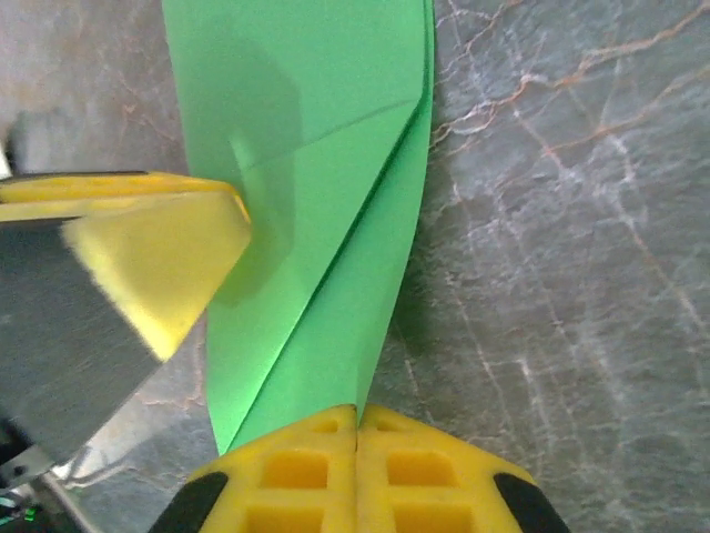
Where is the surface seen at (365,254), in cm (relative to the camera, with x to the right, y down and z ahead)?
(0.1, -0.2, 10.2)

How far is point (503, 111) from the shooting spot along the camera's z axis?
0.079m

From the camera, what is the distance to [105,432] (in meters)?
0.250

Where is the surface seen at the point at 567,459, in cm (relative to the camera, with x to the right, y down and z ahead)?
(3.7, 3.5, 7.7)

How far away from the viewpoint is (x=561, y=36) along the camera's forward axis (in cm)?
7.1

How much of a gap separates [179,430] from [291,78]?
5.94 inches

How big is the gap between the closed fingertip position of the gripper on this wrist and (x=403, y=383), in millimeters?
14

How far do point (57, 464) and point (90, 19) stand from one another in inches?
7.79

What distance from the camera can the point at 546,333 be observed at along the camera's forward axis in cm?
7.8

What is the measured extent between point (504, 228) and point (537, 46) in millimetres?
32

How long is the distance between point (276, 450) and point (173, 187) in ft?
0.262

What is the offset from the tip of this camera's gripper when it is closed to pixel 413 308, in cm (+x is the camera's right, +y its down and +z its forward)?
(1.2, -2.5, 0.3)

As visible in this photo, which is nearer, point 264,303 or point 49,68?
point 264,303

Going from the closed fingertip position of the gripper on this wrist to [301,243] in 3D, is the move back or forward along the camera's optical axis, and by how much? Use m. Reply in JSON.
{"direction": "forward", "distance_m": 0.022}

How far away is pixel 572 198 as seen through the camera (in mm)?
72

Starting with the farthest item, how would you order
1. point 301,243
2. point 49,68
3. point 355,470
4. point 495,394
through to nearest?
point 49,68, point 301,243, point 495,394, point 355,470

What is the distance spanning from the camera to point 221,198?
0.112 m

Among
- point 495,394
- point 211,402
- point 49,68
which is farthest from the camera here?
point 49,68

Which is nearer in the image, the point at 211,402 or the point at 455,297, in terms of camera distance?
the point at 455,297

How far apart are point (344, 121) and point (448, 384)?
0.064 metres

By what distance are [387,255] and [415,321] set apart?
0.052 feet

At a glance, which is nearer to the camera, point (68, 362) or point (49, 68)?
point (68, 362)

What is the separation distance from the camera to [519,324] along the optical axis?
0.081 metres

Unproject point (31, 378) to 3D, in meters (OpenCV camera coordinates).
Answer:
(-0.067, 0.024, 0.088)

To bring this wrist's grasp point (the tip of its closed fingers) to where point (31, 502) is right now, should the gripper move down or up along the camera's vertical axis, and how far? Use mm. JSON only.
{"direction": "down", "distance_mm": 159}

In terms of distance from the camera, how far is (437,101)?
8.7 cm

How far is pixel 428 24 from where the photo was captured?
8.6 cm
